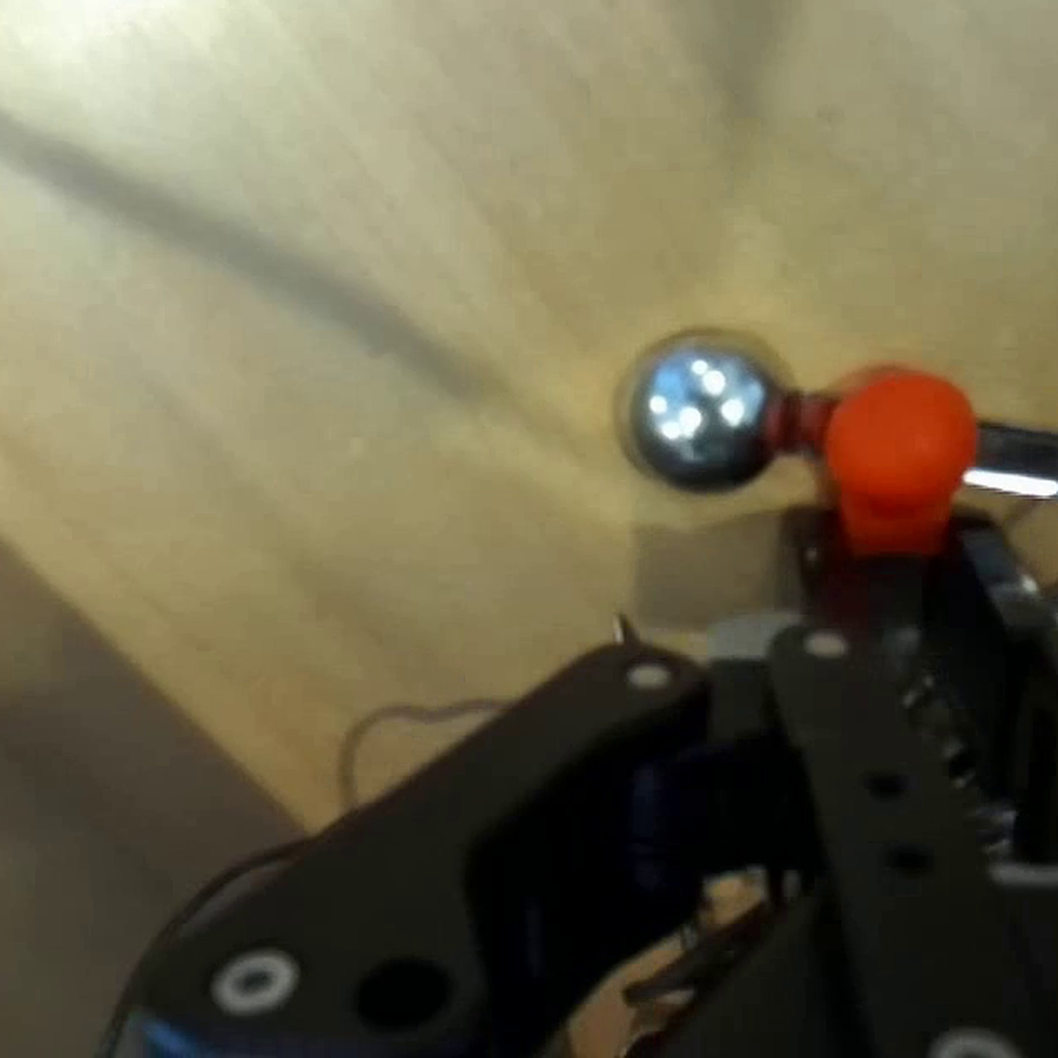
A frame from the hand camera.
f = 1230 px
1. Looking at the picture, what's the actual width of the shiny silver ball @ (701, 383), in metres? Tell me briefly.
The real-world width of the shiny silver ball @ (701, 383) is close to 0.020 metres.
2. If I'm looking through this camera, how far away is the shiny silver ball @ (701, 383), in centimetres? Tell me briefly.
The shiny silver ball @ (701, 383) appears at a camera distance of 15.7 centimetres.
